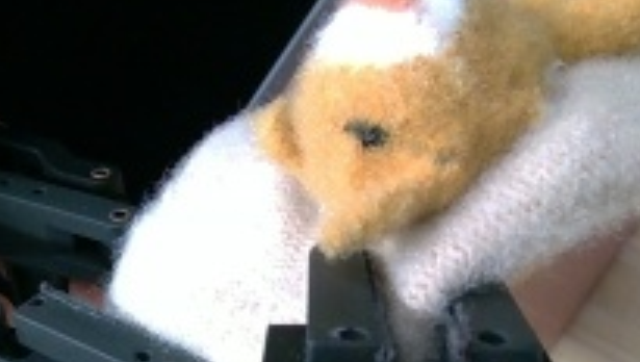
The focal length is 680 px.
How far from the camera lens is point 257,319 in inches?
4.39

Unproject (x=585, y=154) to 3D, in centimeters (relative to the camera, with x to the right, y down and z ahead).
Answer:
(3.5, -0.3, 9.0)

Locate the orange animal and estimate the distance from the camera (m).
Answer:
(398, 135), 0.091 m

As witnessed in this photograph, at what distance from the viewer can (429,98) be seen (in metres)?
0.089

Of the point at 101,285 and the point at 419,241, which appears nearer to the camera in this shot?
the point at 419,241

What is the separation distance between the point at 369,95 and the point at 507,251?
0.091ft

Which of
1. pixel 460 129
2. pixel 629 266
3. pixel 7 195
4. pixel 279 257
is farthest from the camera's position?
pixel 629 266

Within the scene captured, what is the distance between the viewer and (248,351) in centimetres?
11.2

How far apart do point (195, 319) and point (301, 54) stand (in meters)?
0.282

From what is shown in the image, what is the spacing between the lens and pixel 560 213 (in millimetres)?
90

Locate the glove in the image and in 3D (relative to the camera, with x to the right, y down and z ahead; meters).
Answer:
(635, 126), at (0.043, -0.007, 0.092)

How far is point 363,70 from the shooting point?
9.3cm

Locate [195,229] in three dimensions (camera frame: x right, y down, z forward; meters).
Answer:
(-0.022, 0.009, 0.121)

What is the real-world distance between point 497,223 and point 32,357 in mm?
92

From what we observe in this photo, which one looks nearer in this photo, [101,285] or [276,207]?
[276,207]

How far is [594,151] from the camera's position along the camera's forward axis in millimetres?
91

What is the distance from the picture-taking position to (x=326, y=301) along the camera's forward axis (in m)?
0.084

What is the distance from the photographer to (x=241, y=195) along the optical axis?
11.5cm

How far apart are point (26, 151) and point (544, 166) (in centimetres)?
14.6
